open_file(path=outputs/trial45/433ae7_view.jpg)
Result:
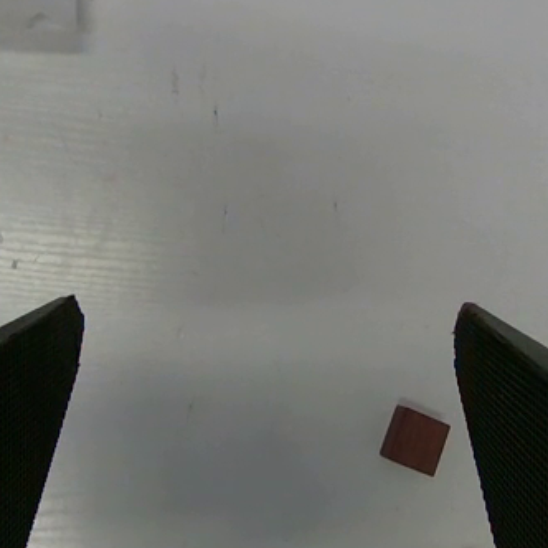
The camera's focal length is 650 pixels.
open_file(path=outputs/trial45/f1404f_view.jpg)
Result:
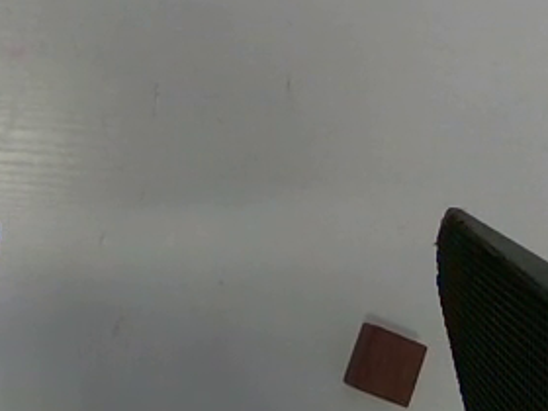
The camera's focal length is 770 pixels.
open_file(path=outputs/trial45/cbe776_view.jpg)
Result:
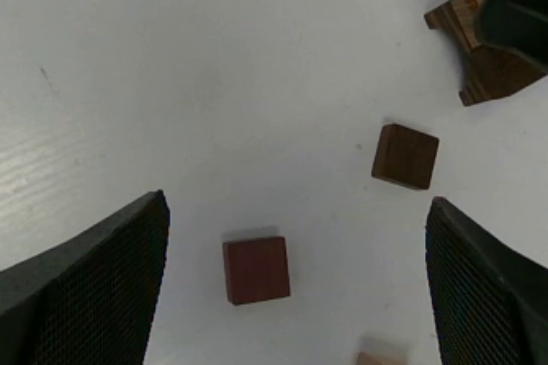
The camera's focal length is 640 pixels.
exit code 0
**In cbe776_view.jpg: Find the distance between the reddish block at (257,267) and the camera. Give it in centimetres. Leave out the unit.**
31.1

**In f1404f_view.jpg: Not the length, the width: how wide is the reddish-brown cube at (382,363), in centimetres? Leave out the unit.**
3.3

